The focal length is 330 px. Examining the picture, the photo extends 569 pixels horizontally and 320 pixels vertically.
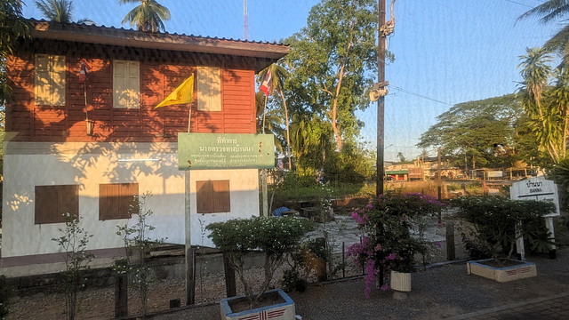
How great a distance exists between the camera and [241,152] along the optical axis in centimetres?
629

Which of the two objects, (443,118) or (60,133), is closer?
(60,133)

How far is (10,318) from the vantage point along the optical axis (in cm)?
561

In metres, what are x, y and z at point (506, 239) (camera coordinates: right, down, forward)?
(4.46, 1.60, 6.64)

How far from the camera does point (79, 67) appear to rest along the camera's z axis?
9.73 metres

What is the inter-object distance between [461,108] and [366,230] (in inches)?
2064

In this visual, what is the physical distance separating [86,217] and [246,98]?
604 cm

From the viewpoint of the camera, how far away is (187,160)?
586 cm

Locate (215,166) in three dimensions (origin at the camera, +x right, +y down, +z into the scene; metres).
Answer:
(-1.27, 0.12, 6.07)

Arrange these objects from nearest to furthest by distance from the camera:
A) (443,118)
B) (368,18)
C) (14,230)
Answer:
(14,230)
(368,18)
(443,118)

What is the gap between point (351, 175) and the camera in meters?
25.9

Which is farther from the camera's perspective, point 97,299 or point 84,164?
point 84,164

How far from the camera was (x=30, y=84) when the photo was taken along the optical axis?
30.6 feet

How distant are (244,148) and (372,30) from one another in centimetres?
2474

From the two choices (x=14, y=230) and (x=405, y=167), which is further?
(x=405, y=167)

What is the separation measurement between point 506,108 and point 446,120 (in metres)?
7.95

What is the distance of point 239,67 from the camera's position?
11242mm

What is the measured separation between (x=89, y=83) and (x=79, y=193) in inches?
127

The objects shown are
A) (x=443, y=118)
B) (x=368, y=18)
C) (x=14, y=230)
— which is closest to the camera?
(x=14, y=230)

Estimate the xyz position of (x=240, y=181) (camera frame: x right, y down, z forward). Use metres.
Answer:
(-1.45, 0.72, 10.86)

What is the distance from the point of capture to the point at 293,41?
28781mm

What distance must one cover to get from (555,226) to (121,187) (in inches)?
489

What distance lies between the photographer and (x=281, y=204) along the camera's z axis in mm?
18141
